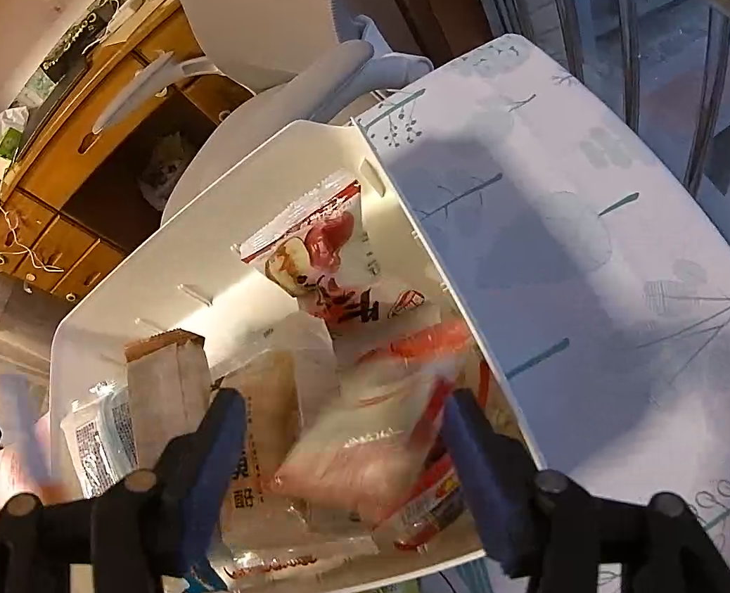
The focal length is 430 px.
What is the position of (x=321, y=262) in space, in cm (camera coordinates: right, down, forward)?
(-2.3, -1.8, 22.4)

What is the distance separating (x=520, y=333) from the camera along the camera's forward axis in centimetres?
22.5

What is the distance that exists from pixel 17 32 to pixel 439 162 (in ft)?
4.992

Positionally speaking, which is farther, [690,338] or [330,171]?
[330,171]

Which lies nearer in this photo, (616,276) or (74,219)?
(616,276)

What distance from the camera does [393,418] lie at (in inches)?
6.06

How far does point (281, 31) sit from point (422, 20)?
11.78 inches

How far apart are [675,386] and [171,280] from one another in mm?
346

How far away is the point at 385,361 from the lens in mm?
192

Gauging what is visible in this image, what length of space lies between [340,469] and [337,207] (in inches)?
5.42

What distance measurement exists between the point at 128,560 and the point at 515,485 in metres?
0.074

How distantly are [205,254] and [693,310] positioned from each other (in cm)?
32.5

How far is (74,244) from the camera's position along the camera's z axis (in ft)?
3.434

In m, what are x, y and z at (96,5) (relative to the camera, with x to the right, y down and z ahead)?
(-0.807, -0.883, 0.895)

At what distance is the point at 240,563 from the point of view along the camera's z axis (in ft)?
0.582

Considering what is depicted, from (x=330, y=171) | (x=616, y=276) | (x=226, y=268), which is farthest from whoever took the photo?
(x=226, y=268)

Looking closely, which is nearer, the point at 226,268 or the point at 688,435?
the point at 688,435

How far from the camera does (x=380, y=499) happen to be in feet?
0.454

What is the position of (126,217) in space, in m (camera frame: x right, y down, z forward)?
(-0.768, -0.254, 1.225)

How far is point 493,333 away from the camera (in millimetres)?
232

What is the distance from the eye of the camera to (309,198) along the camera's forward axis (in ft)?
0.798

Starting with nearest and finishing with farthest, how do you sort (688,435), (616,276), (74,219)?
1. (688,435)
2. (616,276)
3. (74,219)

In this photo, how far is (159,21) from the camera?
0.683 metres
